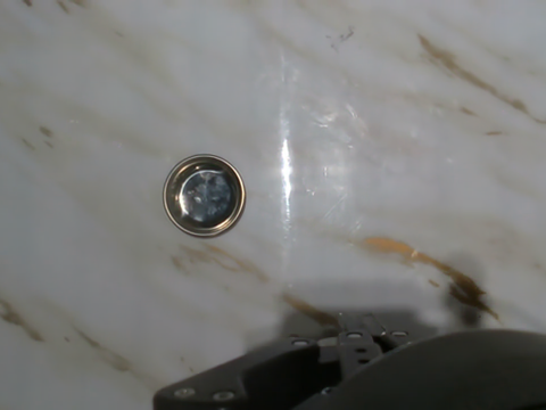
1. Estimate depth: the point at (x=259, y=284).
approx. 38.6 cm
2. What's the range from the camera to the point at (x=456, y=267)?
approx. 37.9 cm
3. What's the range from the camera to the point at (x=472, y=37)?
approx. 38.7 cm
4. Quick check: how far is the point at (x=441, y=304) from the point at (x=259, y=284)?
approx. 13.4 cm
5. Where along the depth axis is the point at (x=264, y=116), counting from the camera?
approx. 39.2 cm
6. From this vantage point, how far off is the point at (x=73, y=298)?
approx. 39.3 cm
